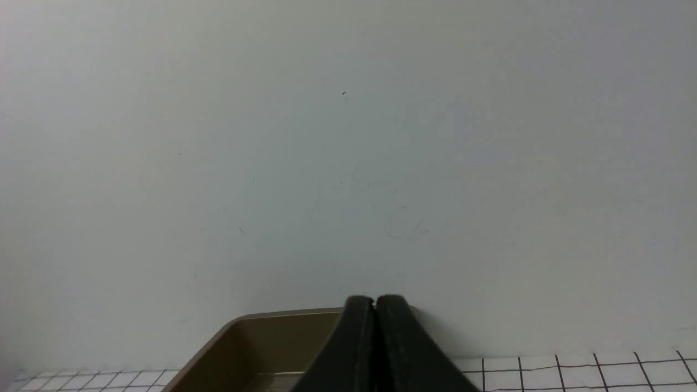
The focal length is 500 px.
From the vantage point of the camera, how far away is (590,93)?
1.789ft

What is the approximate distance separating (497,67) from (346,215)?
0.875 feet

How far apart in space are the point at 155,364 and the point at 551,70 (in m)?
0.781

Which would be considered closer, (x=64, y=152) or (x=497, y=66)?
(x=497, y=66)

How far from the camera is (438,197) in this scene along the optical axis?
63.4cm

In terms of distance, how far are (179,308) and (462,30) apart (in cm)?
60.4

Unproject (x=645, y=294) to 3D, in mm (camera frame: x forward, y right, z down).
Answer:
(609, 366, 122)

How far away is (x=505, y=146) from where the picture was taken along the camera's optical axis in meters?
0.589

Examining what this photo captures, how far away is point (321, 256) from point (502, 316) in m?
0.262

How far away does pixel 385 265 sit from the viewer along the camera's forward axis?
690mm

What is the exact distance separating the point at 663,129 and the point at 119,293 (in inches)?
32.19

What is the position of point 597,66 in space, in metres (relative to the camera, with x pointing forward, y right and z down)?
(0.533, 0.266, -0.139)

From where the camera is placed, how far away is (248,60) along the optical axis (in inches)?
24.90

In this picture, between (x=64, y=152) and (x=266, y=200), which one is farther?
(x=64, y=152)

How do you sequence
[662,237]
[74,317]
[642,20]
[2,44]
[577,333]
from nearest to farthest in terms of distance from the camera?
[642,20] < [662,237] < [577,333] < [2,44] < [74,317]

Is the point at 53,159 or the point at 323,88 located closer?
the point at 323,88

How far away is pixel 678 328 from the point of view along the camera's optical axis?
61.1cm

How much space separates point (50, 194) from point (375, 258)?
1.716 feet

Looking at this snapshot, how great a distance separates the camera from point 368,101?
611 mm

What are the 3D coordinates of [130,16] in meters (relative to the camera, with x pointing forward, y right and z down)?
(0.654, -0.280, -0.231)

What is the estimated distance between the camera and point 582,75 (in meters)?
0.540

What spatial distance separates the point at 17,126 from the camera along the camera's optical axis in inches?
30.28

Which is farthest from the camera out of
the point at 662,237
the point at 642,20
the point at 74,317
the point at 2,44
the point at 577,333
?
the point at 74,317
